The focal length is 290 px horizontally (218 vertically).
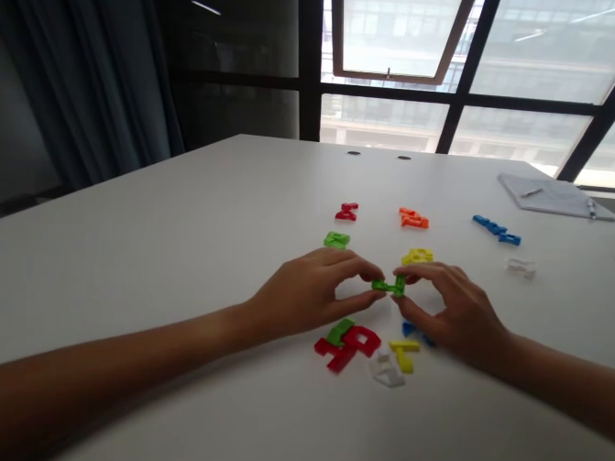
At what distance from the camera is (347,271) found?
295 mm

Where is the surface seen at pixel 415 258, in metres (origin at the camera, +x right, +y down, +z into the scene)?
(0.168, 0.059, 0.436)

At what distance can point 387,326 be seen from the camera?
1.133ft

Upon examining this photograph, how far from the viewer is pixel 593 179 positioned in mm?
1539

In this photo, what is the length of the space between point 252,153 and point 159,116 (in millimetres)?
1154

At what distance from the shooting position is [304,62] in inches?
56.27

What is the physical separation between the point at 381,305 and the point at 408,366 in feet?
0.32

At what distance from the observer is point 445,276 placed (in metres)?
0.27

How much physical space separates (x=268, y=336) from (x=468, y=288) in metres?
0.20

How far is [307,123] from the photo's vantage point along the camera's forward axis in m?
1.66

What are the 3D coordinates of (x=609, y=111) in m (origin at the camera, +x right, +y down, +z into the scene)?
(1.660, -0.859, 1.223)

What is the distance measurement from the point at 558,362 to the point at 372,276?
0.19 meters

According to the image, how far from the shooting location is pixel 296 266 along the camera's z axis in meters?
0.31

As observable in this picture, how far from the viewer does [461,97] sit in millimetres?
1294

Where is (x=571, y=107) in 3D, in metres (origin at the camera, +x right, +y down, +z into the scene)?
(1.477, -0.907, 1.282)

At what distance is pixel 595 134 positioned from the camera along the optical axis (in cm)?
134.0
